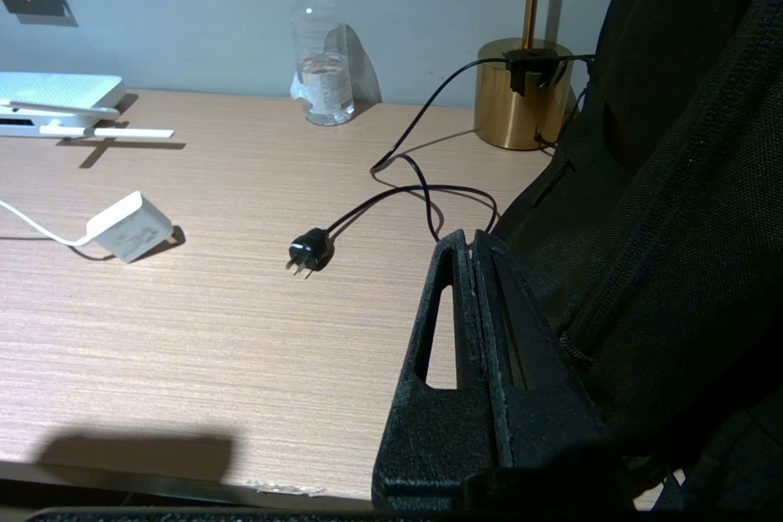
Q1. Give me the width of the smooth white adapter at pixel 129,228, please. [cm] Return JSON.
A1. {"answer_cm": 5.8}

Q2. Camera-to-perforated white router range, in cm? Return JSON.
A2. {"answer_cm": 56.7}

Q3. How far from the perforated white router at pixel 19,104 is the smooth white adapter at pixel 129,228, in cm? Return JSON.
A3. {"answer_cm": 32.4}

